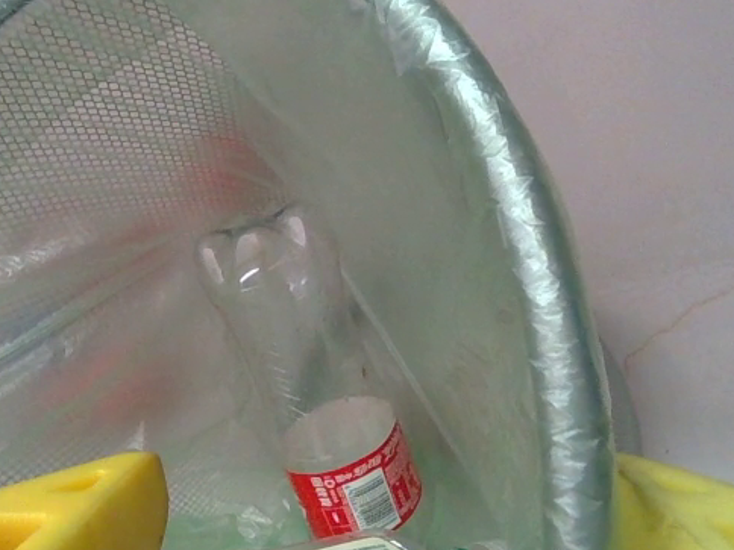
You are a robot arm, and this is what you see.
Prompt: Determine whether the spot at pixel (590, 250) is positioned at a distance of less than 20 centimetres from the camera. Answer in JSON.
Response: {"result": false}

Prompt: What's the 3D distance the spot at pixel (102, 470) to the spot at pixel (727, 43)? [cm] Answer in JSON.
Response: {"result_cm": 38.0}

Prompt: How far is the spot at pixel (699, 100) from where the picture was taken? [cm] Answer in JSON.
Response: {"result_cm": 33.1}

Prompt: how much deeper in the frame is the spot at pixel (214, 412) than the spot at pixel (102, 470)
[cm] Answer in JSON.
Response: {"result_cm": 20.6}

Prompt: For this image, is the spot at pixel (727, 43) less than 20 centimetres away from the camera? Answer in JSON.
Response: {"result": false}

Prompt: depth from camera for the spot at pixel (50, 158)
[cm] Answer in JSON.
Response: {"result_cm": 22.5}

